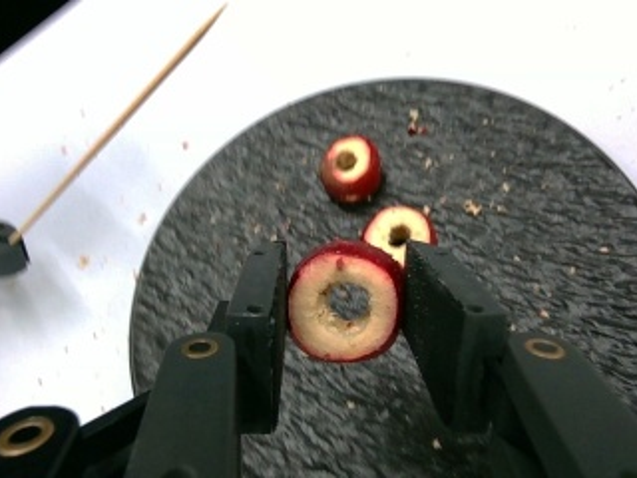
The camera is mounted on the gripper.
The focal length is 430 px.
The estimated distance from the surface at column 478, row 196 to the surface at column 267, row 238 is 97 mm.
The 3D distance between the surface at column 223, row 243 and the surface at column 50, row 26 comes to 345 mm.
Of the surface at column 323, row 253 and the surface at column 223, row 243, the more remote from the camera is the surface at column 223, row 243.
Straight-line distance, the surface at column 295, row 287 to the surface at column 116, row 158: 236 mm.
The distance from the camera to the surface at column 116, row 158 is 282 mm.
